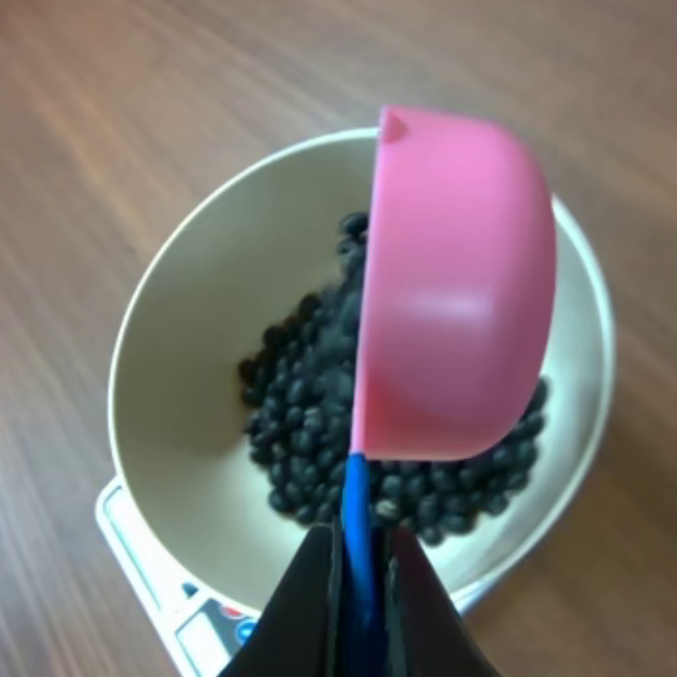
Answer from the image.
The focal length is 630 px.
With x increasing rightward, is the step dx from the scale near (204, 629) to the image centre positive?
yes
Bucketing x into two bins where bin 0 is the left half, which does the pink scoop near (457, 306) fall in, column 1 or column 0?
column 1
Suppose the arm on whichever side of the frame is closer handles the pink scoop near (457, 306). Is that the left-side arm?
no
